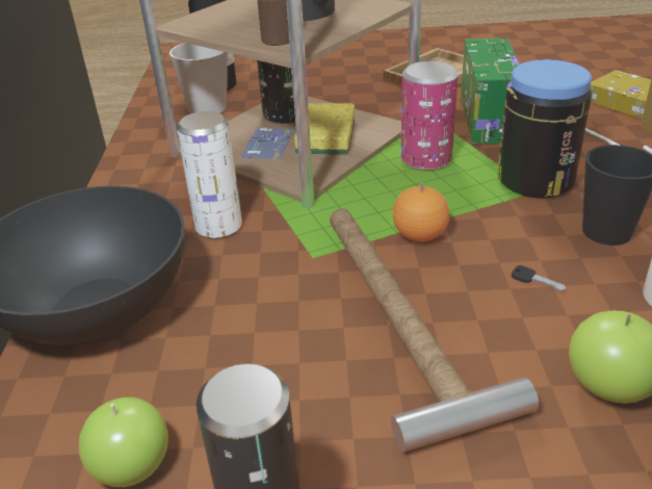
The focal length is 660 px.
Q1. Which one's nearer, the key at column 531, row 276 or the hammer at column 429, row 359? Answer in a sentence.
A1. For the key at column 531, row 276 versus the hammer at column 429, row 359, closer to the camera is the hammer.

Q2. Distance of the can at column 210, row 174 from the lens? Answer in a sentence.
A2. The estimated depth of the can at column 210, row 174 from the camera is 26.9 inches.

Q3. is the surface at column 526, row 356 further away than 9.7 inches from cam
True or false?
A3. true

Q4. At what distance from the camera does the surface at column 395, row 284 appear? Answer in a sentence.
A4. The z-distance from the camera to the surface at column 395, row 284 is 24.5 inches.

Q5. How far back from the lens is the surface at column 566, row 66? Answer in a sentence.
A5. The camera is separated from the surface at column 566, row 66 by 29.0 inches.

